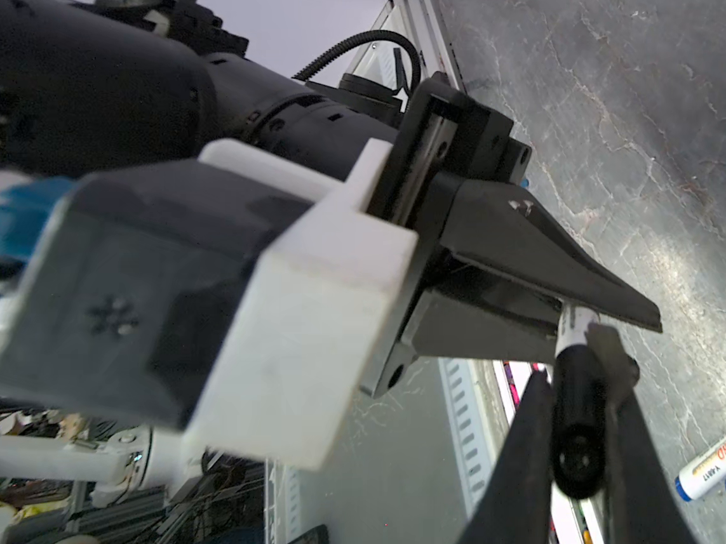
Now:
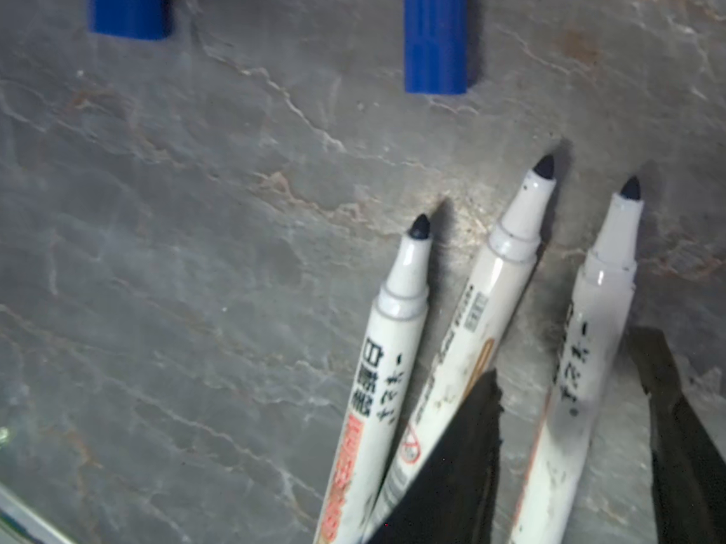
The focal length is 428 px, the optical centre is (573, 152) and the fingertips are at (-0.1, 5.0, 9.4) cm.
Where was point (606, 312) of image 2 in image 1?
out of view
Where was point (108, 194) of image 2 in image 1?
[675, 229]
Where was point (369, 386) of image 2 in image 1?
out of view
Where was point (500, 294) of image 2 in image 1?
out of view
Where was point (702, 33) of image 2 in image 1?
out of view
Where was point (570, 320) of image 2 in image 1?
out of view
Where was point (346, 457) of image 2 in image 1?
out of view
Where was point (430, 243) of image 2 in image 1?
out of view
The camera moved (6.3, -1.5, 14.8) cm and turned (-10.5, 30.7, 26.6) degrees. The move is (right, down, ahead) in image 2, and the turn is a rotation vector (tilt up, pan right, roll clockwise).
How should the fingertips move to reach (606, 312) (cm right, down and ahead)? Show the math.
In image 1: out of view, so can't triangulate
Depth ≈ 9.5 cm
Right of the camera ≈ 0.7 cm
Down from the camera ≈ 3.3 cm
From the fingertips = (right, down, depth) − fingertips = (0.7, 3.3, 9.5) − (-0.1, 5.0, 9.4) = (0.8, -1.7, 0.1) cm
Between the fingers? maybe
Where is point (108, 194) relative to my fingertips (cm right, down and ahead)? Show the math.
In image 1: (675, 229)
Lens distortion: small
Without the rotation = (675, 229) rotated by (10.5, -30.7, -26.6) degrees = (453, 151)
Shift in x = 453 − 108 = 345 px
Pixels from centre = 453 − 573 = -120 px
Depth = (focal length × move right − pixels from centre × move ahead) ÷ shift = (428 × 6.3 − (-120) × 14.8) ÷ 345 = (2696.4 − (-1776)) ÷ 345 = 4472.4 ÷ 345 = 13.0 cm
Right of the camera = (x − centre x) × depth ÷ focal length = (108 − 573) × 13.0 ÷ 428 = -14.1 cm
Down from the camera = (y − centre y) × depth ÷ focal length = (194 − 152) × 13.0 ÷ 428 = 1.3 cm
From the fingertips = (right, down, depth) − fingertips = (-14.1, 1.3, 13.0) − (-0.1, 5.0, 9.4) = (-14.0, -3.7, 3.6) cm
Between the fingers? no
